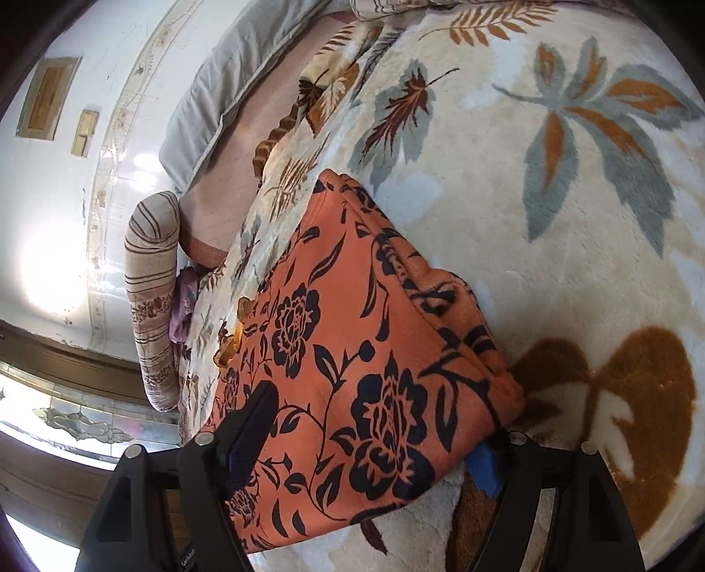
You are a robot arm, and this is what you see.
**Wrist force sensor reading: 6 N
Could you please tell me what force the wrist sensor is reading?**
The wrist force sensor is reading 6 N.

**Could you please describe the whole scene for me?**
The camera looks over a bed or similar soft surface covered with a leaf-patterned blanket, with a folded floral fabric lying between two black gripper fingers. Pillows rest towards the far side, near a pale wall and a window with a decorative pane. The view is tilted, so the room appears to lean to one side.

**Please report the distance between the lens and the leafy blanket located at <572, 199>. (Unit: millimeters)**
Around 85 mm

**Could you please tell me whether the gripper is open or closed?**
The gripper is open, with its two fingers spread apart.

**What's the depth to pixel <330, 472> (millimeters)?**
Around 133 mm

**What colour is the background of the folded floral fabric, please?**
The folded fabric has an orange background.

